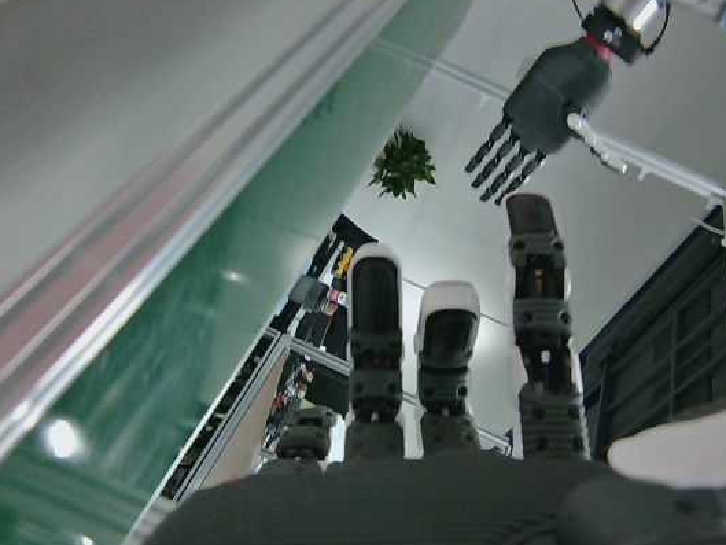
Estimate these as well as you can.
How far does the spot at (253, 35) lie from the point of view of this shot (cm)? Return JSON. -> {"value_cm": 74.9}
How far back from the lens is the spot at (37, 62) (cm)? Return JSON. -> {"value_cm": 44.3}
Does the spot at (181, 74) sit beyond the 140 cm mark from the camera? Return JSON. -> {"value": false}
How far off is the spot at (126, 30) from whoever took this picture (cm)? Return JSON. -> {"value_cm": 52.2}
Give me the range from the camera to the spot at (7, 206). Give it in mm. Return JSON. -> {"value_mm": 476}
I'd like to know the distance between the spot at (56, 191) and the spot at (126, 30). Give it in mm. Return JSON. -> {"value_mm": 140}
